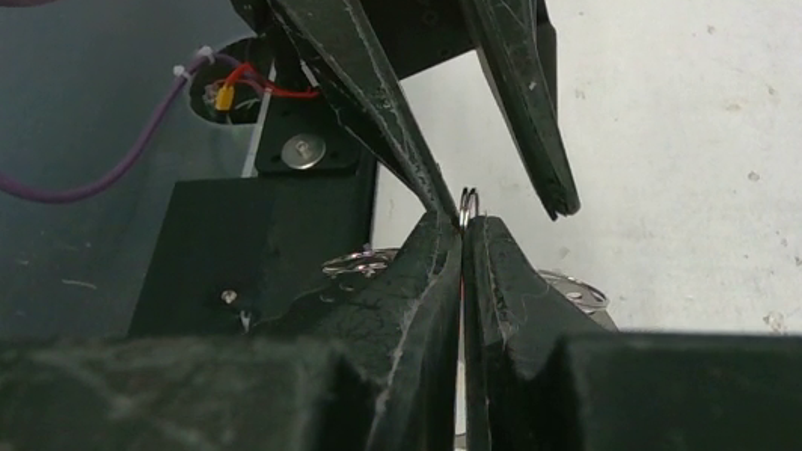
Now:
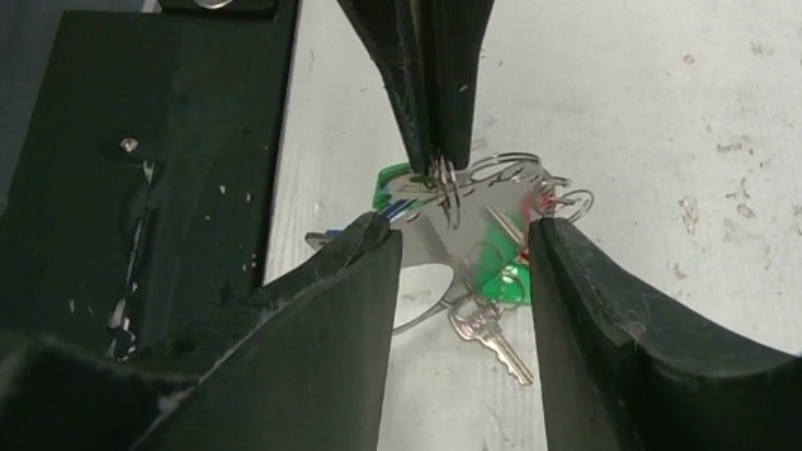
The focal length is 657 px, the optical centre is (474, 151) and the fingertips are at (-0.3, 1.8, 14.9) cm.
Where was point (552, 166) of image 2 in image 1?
[628, 291]
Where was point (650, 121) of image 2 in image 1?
[722, 240]
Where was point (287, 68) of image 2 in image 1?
[369, 219]
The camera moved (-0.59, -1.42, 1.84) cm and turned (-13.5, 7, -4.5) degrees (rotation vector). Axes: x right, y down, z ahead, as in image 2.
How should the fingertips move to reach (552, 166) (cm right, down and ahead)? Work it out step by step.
In image 1: (628, 291)
Lens distortion: small
Corrected for the turn = (628, 291) rotated by (13.5, -7, 4.5) degrees = (538, 141)
Disparity in y = 141 - 166 = -25 px
Pixels from centre = 141 - 151 = -10 px
Depth = (focal length × move down - pixels from centre × move ahead) / disparity = (657 × (-1.42) - (-10) × 1.84) / (-25) = (-932.94 - (-18.4)) / (-25) = -914.54 / (-25) = 36.6 cm
Right of the camera = (x - centre x) × depth / focal length = (552 - 474) × 36.6 / 657 = 4.3 cm
Down from the camera = (y - centre y) × depth / focal length = (166 - 151) × 36.6 / 657 = 0.8 cm
From the fingertips = (right, down, depth) - fingertips = (4.3, 0.8, 36.6) - (-0.3, 1.8, 14.9) = (4.6, -1.0, 21.7) cm
Between the fingers? no
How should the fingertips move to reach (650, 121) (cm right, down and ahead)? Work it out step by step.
In image 1: (722, 240)
Lens distortion: small
Corrected for the turn = (722, 240) rotated by (13.5, -7, 4.5) degrees = (631, 99)
Disparity in y = 99 - 121 = -22 px
Pixels from centre = 99 - 151 = -52 px
Depth = (focal length × move down - pixels from centre × move ahead) / disparity = (657 × (-1.42) - (-52) × 1.84) / (-22) = (-932.94 - (-95.68)) / (-22) = -837.26 / (-22) = 38.1 cm
Right of the camera = (x - centre x) × depth / focal length = (650 - 474) × 38.1 / 657 = 10.2 cm
Down from the camera = (y - centre y) × depth / focal length = (121 - 151) × 38.1 / 657 = -1.7 cm
From the fingertips = (right, down, depth) - fingertips = (10.2, -1.7, 38.1) - (-0.3, 1.8, 14.9) = (10.5, -3.5, 23.2) cm
Between the fingers? no
